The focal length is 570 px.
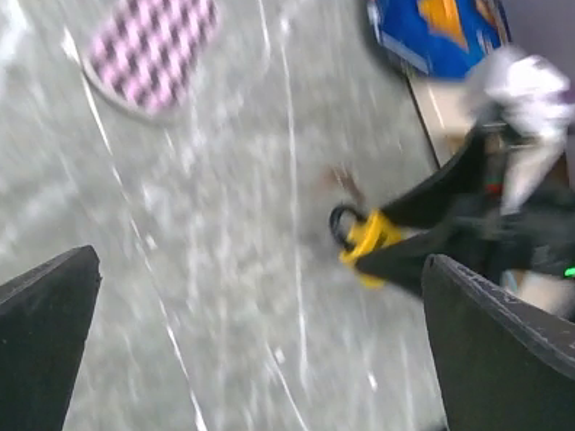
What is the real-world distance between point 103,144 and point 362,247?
0.682ft

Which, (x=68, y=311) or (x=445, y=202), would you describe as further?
(x=445, y=202)

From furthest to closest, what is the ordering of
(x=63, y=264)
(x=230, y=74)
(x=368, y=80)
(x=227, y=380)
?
(x=368, y=80)
(x=230, y=74)
(x=227, y=380)
(x=63, y=264)

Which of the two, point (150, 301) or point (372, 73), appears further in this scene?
point (372, 73)

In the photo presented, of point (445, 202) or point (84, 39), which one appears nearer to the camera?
point (445, 202)

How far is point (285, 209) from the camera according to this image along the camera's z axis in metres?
0.518

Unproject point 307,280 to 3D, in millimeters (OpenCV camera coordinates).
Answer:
(17, 58, 512)

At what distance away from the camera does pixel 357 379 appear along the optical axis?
51.7 cm

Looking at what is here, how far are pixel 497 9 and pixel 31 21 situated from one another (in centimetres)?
57.3

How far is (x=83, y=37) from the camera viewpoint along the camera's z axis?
439mm

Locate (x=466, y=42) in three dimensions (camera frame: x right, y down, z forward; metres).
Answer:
(0.216, -0.208, 0.677)

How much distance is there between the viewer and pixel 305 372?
19.08 inches

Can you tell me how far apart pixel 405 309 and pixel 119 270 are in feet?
0.982

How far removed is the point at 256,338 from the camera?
0.464m

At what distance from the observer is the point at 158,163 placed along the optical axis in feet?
1.480

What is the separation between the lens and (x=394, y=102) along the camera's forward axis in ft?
2.167

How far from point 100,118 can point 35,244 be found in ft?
0.362

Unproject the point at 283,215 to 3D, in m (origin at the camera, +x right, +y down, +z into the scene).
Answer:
(-0.003, 0.000, 0.515)

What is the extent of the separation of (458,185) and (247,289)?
7.54 inches

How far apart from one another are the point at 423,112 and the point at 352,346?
0.301 m

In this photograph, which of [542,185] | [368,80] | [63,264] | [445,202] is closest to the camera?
[63,264]

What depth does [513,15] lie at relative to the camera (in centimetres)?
79.9

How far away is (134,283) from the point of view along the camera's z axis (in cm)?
41.3
